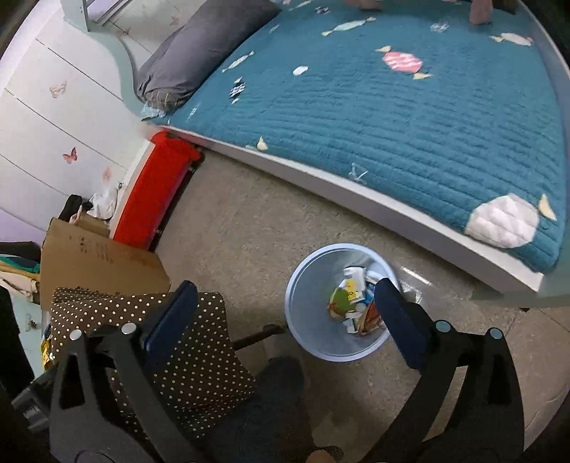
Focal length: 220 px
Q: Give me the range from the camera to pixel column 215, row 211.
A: 114.4cm.
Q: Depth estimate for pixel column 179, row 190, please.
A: 141.7cm.
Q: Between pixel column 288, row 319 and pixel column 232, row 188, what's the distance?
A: 83.5cm.
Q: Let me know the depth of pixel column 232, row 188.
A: 112.8cm.
